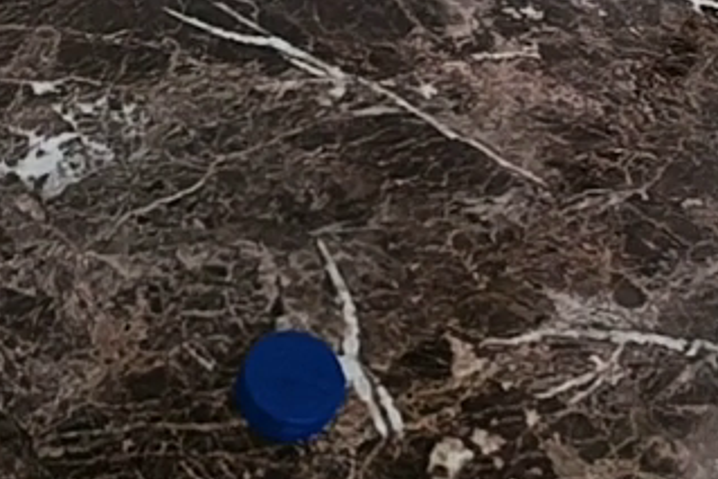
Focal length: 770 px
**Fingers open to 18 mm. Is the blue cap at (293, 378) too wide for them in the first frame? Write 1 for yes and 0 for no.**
1

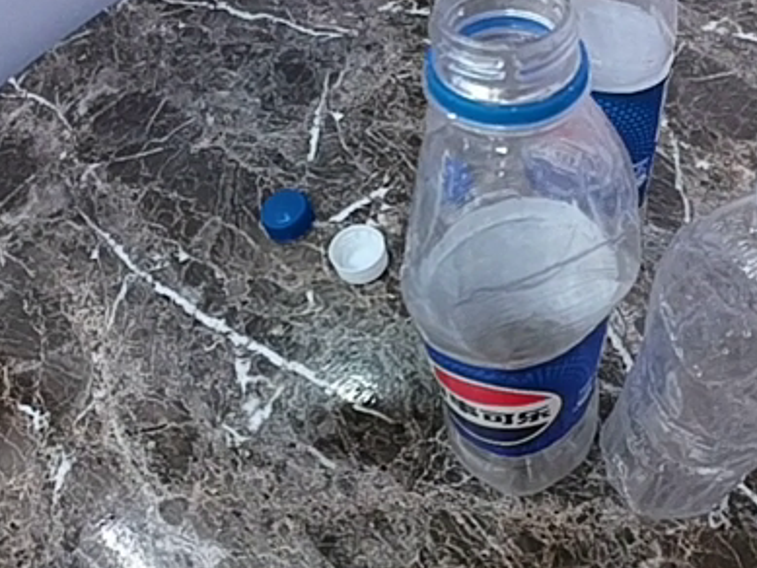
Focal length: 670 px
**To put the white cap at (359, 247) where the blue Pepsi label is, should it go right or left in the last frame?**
right

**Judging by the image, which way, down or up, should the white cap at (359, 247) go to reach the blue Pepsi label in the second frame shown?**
down

